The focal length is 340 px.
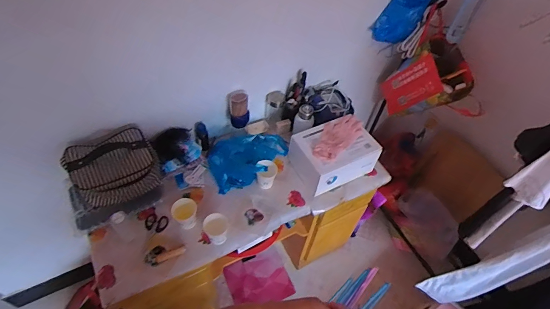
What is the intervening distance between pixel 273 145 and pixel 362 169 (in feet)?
1.025

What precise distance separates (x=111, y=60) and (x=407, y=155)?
4.411 feet

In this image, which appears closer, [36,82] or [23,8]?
[23,8]

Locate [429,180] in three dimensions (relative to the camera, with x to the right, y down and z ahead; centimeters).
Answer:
(73.6, 12.5, 160.0)

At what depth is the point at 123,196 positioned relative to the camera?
96.3 cm

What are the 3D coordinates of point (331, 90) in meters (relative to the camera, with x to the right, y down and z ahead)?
(0.216, -0.244, 1.280)

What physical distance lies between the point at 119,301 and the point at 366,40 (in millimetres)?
1278

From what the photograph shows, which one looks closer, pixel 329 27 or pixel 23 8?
pixel 23 8

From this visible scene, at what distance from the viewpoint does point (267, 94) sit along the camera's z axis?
1.216 m

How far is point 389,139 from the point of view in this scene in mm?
1634

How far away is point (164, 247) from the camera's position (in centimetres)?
96.9

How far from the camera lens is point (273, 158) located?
3.887 ft

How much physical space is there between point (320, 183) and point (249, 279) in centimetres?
72.9

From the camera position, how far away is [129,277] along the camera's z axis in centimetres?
90.0

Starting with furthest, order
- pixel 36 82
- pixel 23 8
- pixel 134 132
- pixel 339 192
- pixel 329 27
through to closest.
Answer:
pixel 329 27 → pixel 339 192 → pixel 134 132 → pixel 36 82 → pixel 23 8

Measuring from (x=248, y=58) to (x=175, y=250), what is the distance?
2.074 ft

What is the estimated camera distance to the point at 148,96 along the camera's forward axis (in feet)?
3.084

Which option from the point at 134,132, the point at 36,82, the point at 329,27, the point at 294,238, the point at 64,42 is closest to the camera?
the point at 64,42

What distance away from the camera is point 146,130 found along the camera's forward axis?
1044mm

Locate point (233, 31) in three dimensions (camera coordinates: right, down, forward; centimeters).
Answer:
(-12.0, -35.7, 97.0)

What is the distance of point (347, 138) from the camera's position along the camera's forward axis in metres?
1.112

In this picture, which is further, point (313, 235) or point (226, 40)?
point (313, 235)

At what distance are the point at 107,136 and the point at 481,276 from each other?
4.039 feet
